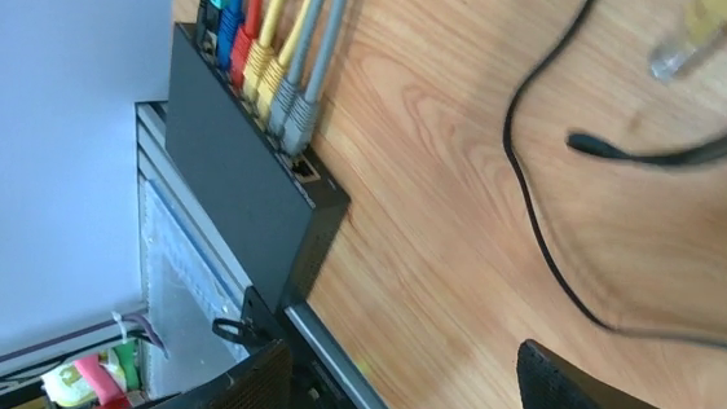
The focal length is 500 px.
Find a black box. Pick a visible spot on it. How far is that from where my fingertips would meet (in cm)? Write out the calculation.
Where the fingertips would meet: at (404, 348), depth ≈ 14.9 cm
Black box: at (277, 207), depth ≈ 27.5 cm
Ahead = object depth - fingertip depth = 27.5 - 14.9 = 12.6 cm
Right of the fingertips ≈ -7.1 cm
Down from the fingertips ≈ -6.0 cm
Straight-line distance = √(ahead² + right² + down²) = √(12.6² + (-7.1)² + (-6.0)²) = 15.7 cm
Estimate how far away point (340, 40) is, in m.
0.236
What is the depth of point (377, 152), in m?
0.242
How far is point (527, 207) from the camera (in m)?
0.189
